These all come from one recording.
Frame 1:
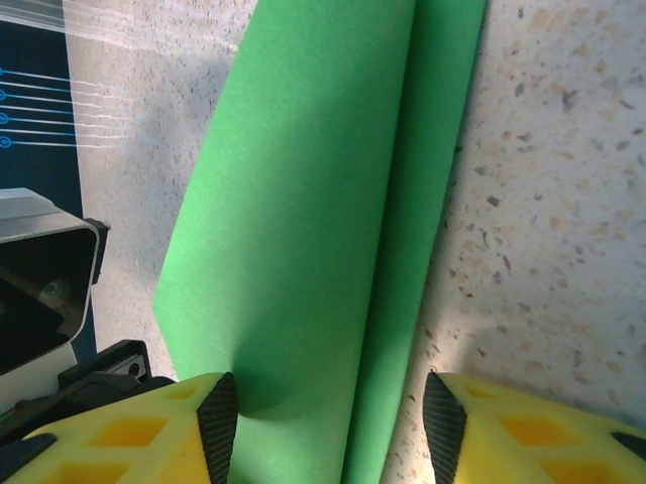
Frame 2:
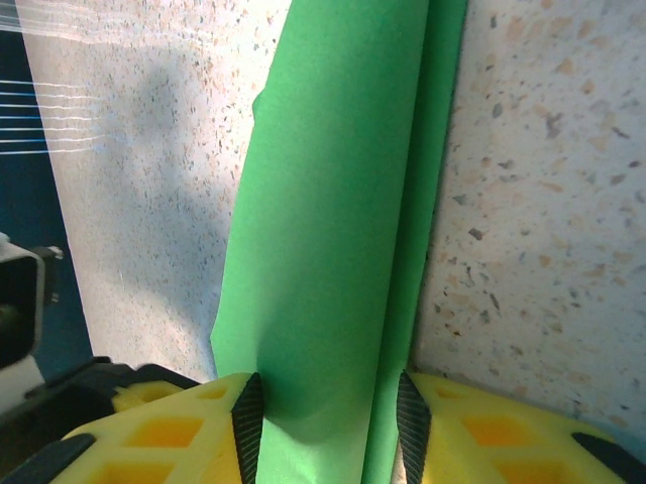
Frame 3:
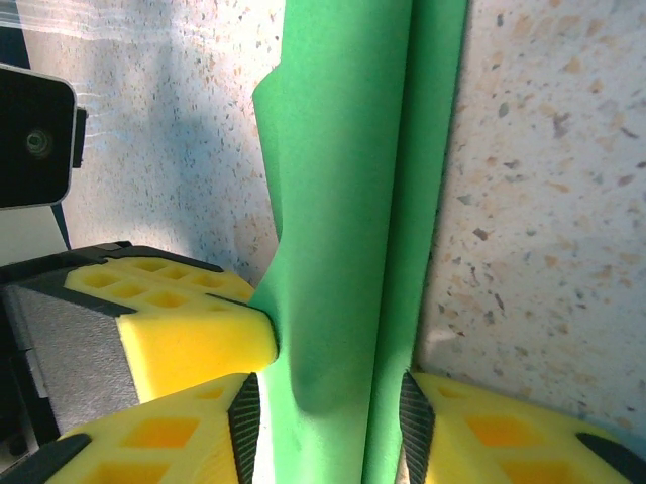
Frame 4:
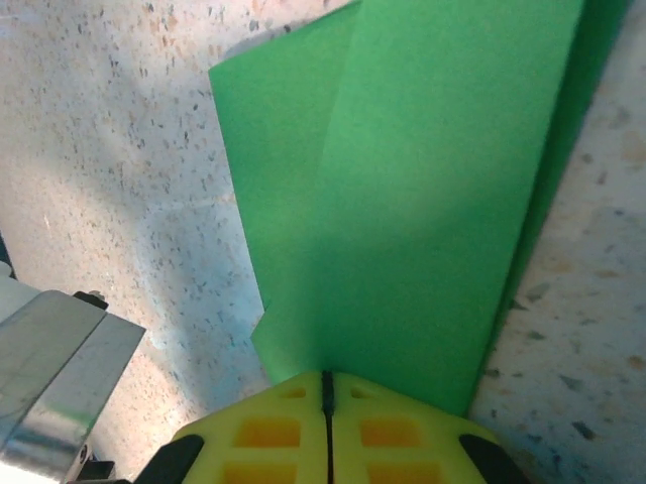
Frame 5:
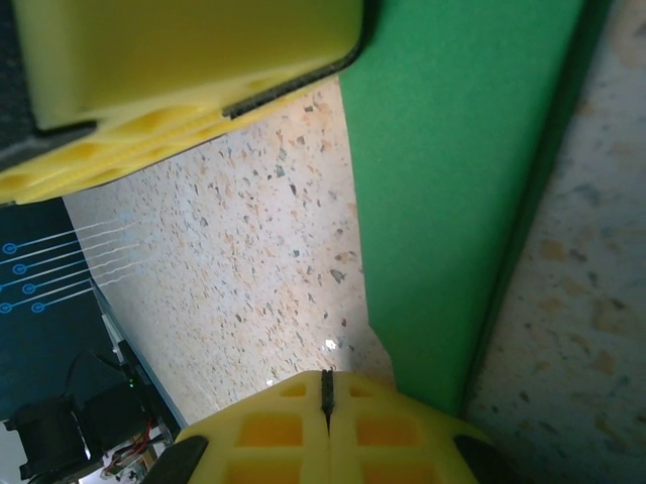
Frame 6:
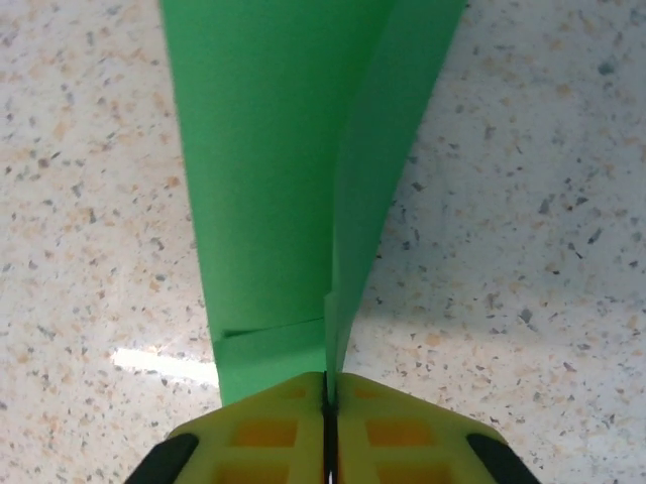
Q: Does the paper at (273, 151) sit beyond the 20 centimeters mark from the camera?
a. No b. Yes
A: a.
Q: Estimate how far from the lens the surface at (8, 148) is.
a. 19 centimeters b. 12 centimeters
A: b.
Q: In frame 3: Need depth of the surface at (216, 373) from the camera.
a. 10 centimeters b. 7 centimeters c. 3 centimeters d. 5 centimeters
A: a.
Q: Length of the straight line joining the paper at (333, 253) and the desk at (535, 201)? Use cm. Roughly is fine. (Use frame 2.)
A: 4 centimeters
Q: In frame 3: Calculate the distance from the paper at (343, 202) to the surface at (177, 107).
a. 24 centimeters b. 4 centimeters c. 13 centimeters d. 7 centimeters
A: c.
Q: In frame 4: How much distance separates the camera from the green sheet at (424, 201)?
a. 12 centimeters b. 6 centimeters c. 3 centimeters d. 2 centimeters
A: b.
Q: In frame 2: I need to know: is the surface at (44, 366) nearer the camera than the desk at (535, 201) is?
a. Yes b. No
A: b.
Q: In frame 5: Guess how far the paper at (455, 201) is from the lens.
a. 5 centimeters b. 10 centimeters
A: a.
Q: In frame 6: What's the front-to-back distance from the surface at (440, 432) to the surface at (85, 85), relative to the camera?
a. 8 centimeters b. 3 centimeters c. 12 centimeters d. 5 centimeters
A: d.
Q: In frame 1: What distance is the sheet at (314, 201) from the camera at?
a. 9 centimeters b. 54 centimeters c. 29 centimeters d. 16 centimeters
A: a.
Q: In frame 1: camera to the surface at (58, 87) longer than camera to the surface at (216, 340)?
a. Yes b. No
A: a.
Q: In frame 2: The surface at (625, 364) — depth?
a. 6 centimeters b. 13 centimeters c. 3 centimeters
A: a.
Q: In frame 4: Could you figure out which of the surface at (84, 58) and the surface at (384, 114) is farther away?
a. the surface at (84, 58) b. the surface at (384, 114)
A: a.
